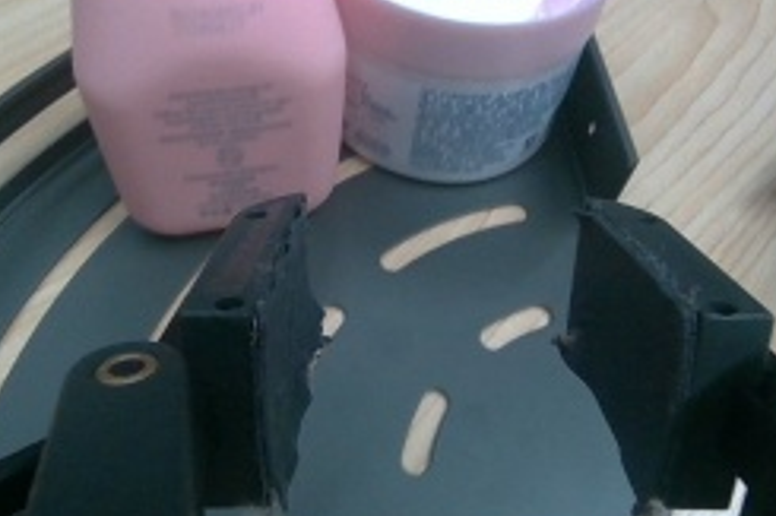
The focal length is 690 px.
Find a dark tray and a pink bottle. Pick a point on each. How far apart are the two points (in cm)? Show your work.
Dark tray: at (502, 482), depth: about 18.6 cm
Pink bottle: at (197, 55), depth: about 16.1 cm
Offset across the image: about 13.3 cm
Depth offset = 18.6 - 16.1 = 2.5 cm
Distance = sqrt(offset across the image^2 + depth offset^2) = sqrt(13.3^2 + 2.5^2) = 13.5 cm
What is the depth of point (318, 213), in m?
0.234
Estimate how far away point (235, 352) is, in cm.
7.6
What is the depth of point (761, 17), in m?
0.324
